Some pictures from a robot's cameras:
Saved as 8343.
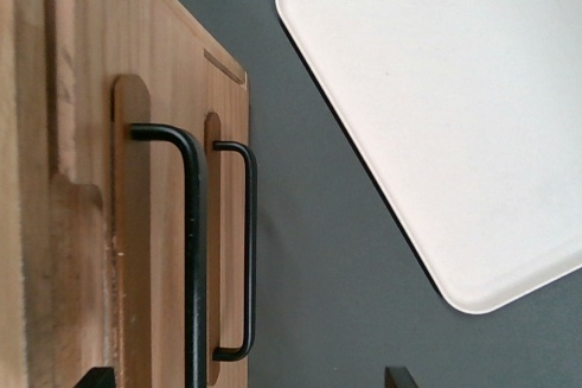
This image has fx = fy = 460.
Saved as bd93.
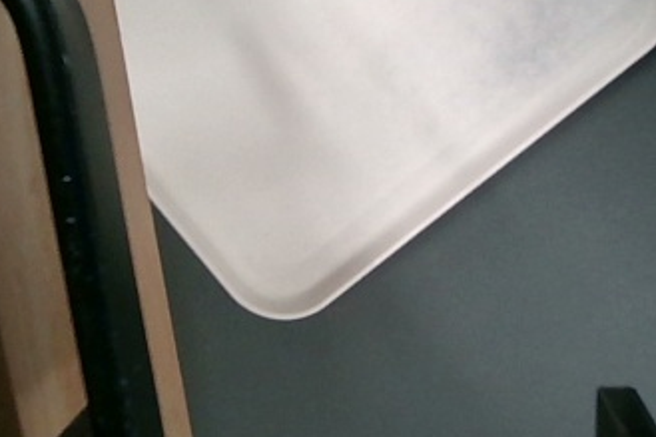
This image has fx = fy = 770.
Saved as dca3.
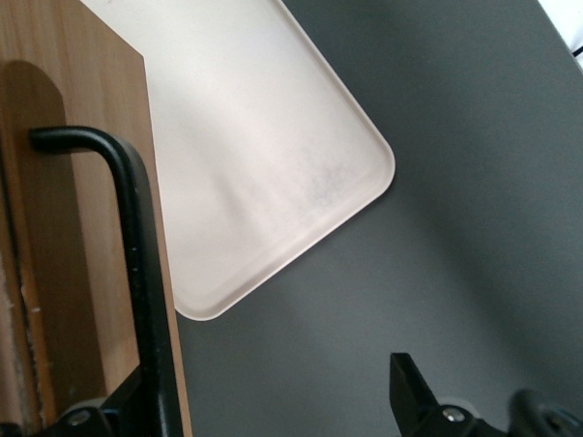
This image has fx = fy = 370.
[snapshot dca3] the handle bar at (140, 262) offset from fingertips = 0.039 m left, 0.049 m up and 0.035 m back
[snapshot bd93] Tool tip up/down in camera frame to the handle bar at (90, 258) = up
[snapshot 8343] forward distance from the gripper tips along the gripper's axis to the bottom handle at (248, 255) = 0.193 m
